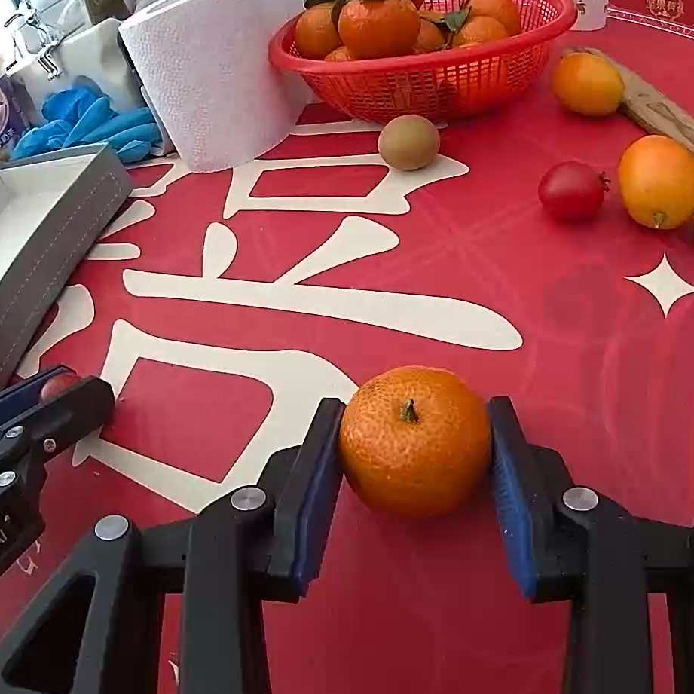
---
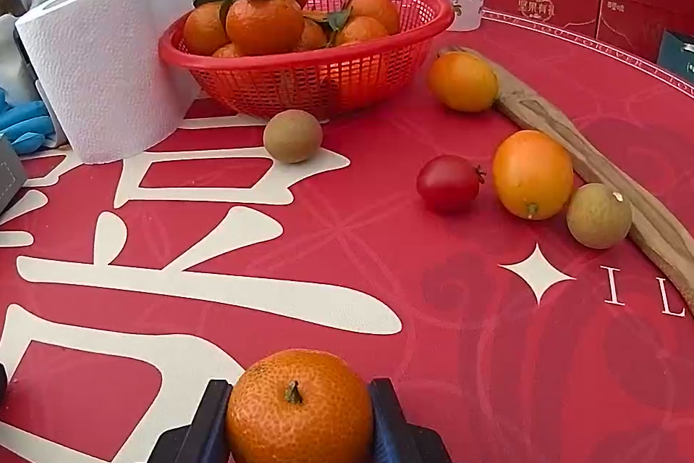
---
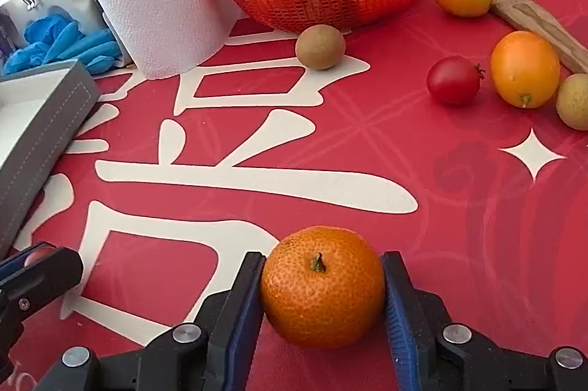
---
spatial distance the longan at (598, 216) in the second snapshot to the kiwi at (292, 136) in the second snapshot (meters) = 0.131
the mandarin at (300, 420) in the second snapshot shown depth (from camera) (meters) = 0.093
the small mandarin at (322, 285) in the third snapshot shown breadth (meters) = 0.034
